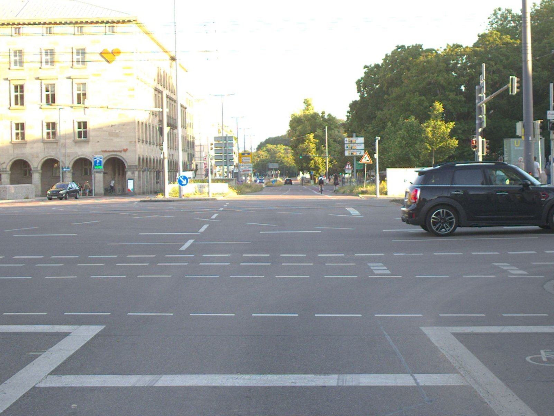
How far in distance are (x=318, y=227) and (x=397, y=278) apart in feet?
39.4

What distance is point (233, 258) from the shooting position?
21.3 m

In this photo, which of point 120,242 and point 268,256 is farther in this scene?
point 120,242

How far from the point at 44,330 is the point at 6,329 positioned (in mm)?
396

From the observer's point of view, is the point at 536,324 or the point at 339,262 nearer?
the point at 536,324

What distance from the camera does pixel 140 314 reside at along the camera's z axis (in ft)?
43.8

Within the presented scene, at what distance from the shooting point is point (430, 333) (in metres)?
12.0

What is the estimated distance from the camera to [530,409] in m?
7.96

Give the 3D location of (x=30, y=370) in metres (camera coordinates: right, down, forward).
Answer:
(-2.00, 1.31, 9.68)

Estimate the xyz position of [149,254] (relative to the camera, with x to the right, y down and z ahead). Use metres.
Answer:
(-2.41, 0.87, 22.44)

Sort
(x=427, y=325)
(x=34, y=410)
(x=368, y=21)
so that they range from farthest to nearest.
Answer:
(x=368, y=21)
(x=427, y=325)
(x=34, y=410)

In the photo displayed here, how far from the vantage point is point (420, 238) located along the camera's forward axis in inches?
1005

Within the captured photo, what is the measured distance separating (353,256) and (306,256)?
843 millimetres

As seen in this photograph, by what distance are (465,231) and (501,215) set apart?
187cm

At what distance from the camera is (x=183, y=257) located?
21596 mm

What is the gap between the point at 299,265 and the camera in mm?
19750

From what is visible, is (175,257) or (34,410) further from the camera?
(175,257)

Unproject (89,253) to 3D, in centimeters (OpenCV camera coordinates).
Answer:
(-353, 86, 2243)

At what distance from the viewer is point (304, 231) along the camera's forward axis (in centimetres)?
2850

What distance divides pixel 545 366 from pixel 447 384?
4.13 feet

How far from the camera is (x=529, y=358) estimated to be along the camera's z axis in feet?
33.5

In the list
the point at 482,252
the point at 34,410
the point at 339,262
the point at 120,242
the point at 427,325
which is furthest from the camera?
the point at 120,242

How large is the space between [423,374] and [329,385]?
0.85m
